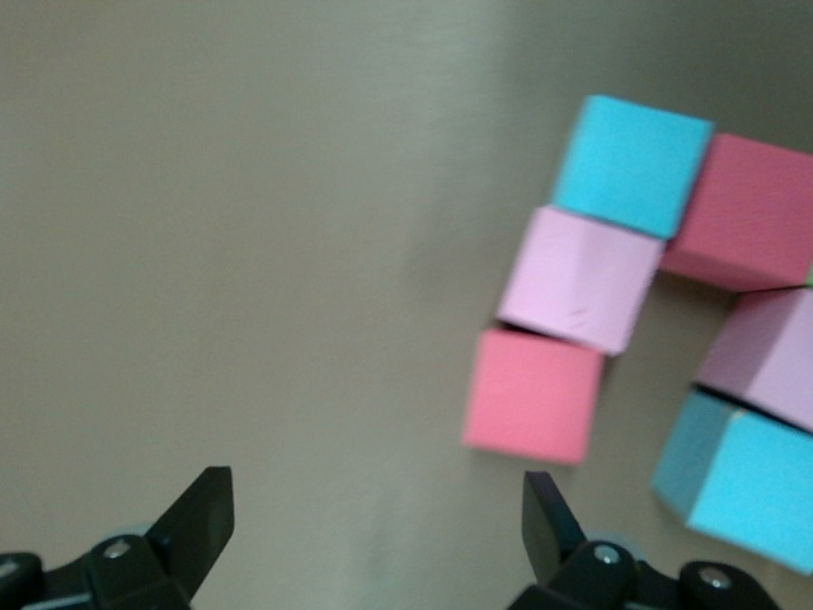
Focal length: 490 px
> The light blue block seen at (x=633, y=159) — how wide is it in reality? Use a full sentence.
The true width of the light blue block seen at (x=633, y=159) is 6.2 cm.
> How wide is the pink block seen at (x=535, y=384), so I know how far to open the claw? Use a full sentence.
The pink block seen at (x=535, y=384) has a width of 6.1 cm.
> Exceeds 20 cm in width: the pink cube seen at (x=582, y=273)?
no
